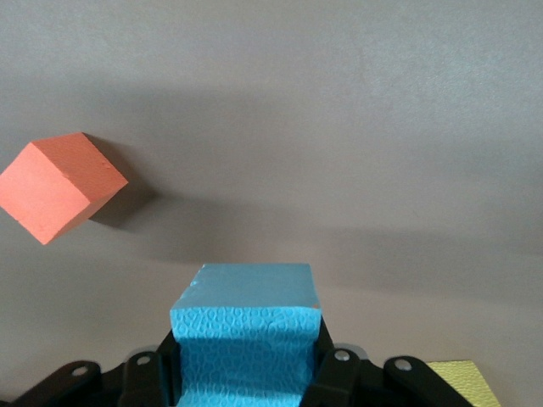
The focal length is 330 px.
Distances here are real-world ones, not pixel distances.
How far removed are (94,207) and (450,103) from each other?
0.303 meters

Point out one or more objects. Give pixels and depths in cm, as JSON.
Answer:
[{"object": "yellow cube", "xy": [462, 380], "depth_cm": 31.6}, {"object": "lone orange block", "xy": [59, 185], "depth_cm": 24.1}]

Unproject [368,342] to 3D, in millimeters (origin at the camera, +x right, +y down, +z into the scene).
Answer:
(99, 143, 338)

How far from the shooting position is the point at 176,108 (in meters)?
0.275

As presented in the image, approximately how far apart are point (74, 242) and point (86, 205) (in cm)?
10.7

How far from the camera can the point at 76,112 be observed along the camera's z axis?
0.283 metres

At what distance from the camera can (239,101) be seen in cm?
26.9

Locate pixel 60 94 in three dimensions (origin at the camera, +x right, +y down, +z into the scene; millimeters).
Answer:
(-182, -95, 278)

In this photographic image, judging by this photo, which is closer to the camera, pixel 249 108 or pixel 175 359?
pixel 175 359

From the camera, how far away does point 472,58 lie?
24.4cm

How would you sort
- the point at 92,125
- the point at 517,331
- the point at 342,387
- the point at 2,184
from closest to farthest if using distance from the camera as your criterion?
the point at 342,387 → the point at 2,184 → the point at 92,125 → the point at 517,331

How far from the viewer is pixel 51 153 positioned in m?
0.242

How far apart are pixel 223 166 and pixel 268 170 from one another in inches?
1.56

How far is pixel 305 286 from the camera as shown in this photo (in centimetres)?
15.2

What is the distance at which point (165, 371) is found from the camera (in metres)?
0.118

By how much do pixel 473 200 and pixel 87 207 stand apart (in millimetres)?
317

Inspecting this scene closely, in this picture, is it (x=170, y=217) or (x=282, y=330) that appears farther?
(x=170, y=217)

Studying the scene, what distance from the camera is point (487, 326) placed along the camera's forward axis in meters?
0.320
